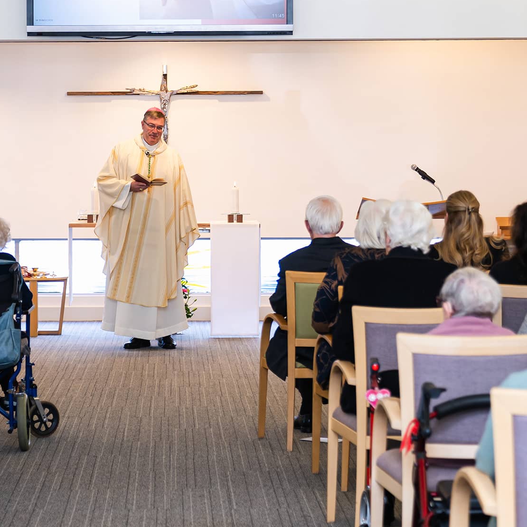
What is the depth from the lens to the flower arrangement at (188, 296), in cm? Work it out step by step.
Edges: (183, 277), (192, 318)
Physical size across the line of sight ≈ 35.7 cm
Size in pixels = √((192 - 183)² + (318 - 277)²) = 42 px
Focal length ≈ 1010 px
Distance from the camera = focal length · physical size / size in pixels = 1010 · 35.7 / 42 = 858.5 cm
